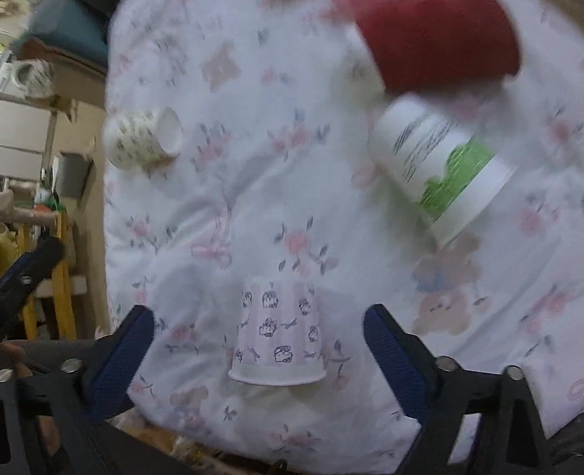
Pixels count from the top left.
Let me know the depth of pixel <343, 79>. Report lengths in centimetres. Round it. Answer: 21
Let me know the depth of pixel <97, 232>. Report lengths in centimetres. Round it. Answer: 114
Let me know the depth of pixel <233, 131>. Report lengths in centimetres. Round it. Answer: 25
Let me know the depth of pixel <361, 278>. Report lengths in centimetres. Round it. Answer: 20
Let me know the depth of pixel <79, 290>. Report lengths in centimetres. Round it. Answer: 114
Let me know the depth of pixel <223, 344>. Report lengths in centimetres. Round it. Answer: 24
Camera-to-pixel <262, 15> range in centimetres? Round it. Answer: 24
